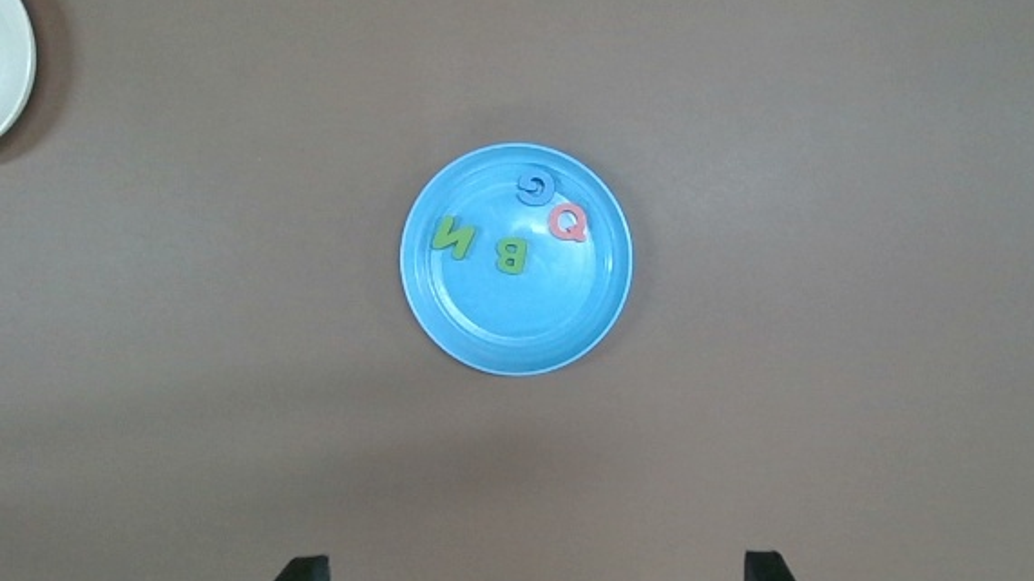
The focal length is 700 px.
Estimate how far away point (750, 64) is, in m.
0.610
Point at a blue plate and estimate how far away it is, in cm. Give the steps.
Position in the image: (517, 243)
Edges: (516, 143), (516, 375)
Apparent size = 375 - 143 = 232 px
Physical size ≈ 19.9 cm
Depth = focal length * physical size / apparent size = 700 * 19.9 / 232 = 60.0 cm
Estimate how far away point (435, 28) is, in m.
0.608
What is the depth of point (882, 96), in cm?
61.1
